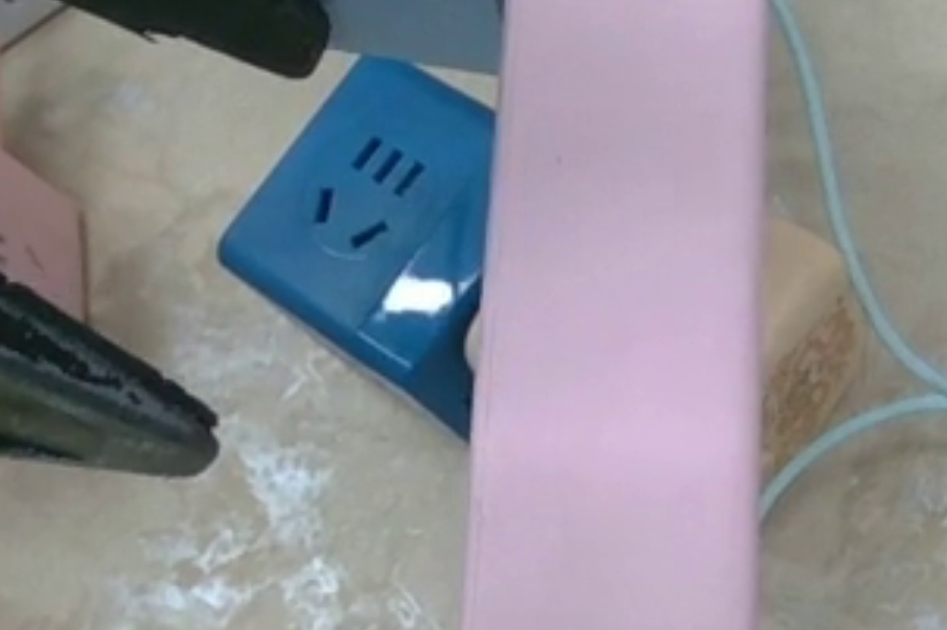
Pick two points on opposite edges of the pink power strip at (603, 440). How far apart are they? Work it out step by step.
Actual size ≈ 2.6 cm
Edge pixels: (473, 438), (756, 443)
Size in the image = √((756 - 473)² + (443 - 438)²) = 283 px
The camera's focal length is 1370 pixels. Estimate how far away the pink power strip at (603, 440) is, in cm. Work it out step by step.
Depth = focal length × actual size / size in the image = 1370 × 2.6 / 283 = 12.6 cm
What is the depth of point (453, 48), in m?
0.173
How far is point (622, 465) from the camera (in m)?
0.125
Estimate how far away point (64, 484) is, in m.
0.356
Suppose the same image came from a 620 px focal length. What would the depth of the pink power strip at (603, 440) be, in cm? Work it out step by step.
Depth = focal length × actual size / size in the image = 620 × 2.6 / 283 = 5.7 cm
